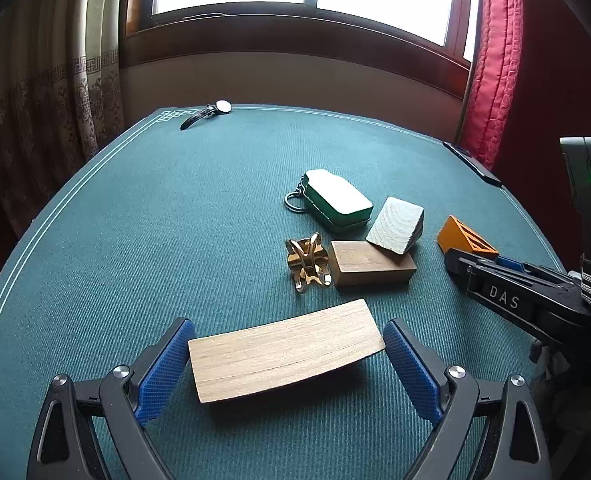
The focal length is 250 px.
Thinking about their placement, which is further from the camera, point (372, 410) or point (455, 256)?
point (455, 256)

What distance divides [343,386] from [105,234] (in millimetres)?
209

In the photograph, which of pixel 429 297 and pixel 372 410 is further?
pixel 429 297

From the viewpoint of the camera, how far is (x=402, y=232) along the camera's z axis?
0.161 metres

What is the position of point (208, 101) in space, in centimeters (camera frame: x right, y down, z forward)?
(-23.8, -39.2, 58.2)

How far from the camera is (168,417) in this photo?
0.280 feet

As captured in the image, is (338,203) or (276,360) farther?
(338,203)

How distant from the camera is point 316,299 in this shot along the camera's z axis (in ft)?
0.485

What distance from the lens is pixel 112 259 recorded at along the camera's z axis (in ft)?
0.483

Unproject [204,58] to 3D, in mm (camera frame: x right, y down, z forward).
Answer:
(-240, -494, 500)

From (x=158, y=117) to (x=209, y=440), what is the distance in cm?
52.3

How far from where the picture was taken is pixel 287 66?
0.532m

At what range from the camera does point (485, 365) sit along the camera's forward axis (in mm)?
119

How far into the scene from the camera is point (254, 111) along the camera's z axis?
16.48 inches

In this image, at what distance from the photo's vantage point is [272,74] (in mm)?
546

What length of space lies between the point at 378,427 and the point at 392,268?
3.93 inches

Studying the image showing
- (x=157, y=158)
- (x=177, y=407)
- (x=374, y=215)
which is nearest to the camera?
(x=177, y=407)

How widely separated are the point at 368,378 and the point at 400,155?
1.074 feet

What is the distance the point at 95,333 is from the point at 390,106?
0.769 m

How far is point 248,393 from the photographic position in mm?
84

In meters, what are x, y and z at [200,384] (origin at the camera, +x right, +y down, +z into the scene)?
(-0.039, 0.059, 0.084)

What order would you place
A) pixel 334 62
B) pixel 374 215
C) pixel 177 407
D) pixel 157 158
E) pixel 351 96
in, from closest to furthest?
1. pixel 177 407
2. pixel 374 215
3. pixel 157 158
4. pixel 334 62
5. pixel 351 96

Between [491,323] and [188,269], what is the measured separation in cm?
23.5
